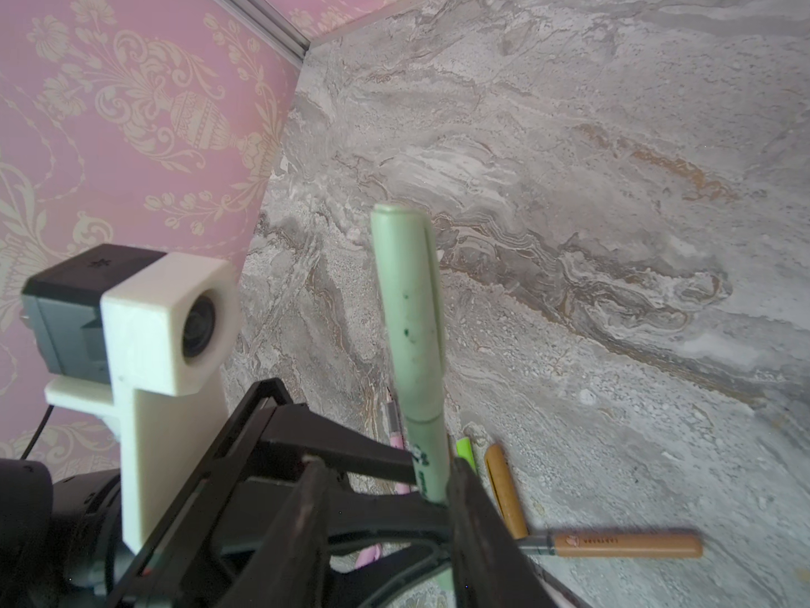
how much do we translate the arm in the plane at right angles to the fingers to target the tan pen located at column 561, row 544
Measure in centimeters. Approximately 11.8 cm right and 17.7 cm down.
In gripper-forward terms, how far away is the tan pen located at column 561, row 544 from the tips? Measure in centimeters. Looks like 8.5 cm.
